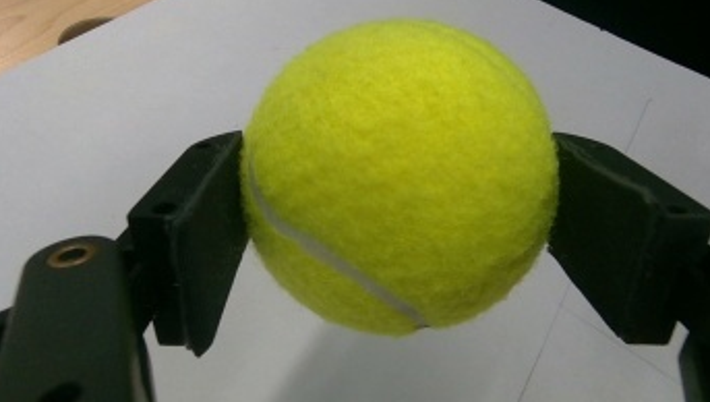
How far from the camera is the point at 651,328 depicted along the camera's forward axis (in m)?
0.079

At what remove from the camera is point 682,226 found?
0.232 feet

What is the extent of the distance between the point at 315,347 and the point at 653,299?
128 millimetres

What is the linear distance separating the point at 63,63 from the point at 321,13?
161mm

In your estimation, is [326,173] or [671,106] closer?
[326,173]

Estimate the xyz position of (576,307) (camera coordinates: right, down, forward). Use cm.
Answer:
(10.2, 4.9, 20.3)

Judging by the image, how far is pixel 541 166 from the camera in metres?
0.073

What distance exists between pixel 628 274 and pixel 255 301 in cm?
14.3

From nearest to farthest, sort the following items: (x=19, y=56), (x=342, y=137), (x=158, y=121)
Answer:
(x=342, y=137) → (x=158, y=121) → (x=19, y=56)

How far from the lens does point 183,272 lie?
74 millimetres

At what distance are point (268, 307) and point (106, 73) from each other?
6.64 inches

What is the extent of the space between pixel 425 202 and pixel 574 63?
1.003ft

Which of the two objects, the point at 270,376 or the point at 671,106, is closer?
the point at 270,376

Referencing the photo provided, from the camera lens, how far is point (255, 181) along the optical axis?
79 millimetres

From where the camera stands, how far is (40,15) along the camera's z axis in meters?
0.309

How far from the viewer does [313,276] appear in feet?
0.246

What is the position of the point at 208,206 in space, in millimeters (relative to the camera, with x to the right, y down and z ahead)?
(-26, 1, 81)

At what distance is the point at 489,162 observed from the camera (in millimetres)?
66

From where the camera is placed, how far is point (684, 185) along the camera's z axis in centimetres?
25.8

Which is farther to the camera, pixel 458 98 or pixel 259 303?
pixel 259 303

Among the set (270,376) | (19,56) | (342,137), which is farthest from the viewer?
(19,56)

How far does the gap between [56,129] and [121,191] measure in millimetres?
54

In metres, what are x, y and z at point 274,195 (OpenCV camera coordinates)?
(-0.013, -0.001, 0.073)
